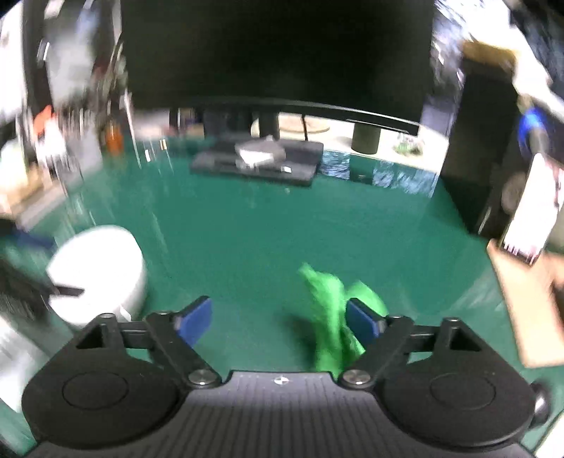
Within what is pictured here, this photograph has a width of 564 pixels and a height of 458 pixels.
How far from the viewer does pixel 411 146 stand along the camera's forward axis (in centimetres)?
65.6

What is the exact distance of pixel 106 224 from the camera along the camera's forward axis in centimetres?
34.1

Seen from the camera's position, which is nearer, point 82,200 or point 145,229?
point 145,229

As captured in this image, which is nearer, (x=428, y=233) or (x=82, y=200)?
(x=428, y=233)

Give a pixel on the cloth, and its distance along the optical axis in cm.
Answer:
[331,317], 15.4 cm

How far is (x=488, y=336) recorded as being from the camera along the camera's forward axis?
20.6 cm

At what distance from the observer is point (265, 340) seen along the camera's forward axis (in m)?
0.221

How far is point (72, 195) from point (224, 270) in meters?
0.421

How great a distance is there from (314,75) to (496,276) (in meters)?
0.394

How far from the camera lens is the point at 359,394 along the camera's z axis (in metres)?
0.049

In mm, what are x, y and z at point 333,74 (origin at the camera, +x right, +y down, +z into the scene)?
(78, -246, 325)

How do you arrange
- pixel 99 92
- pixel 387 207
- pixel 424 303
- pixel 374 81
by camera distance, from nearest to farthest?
pixel 424 303 → pixel 374 81 → pixel 387 207 → pixel 99 92

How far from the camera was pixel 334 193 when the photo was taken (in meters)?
0.405

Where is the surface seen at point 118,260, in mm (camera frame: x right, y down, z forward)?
(-149, 18, 206)

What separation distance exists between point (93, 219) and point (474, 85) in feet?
2.176

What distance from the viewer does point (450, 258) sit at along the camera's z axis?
299 millimetres

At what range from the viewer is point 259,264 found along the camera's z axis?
0.952ft

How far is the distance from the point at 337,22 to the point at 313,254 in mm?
330
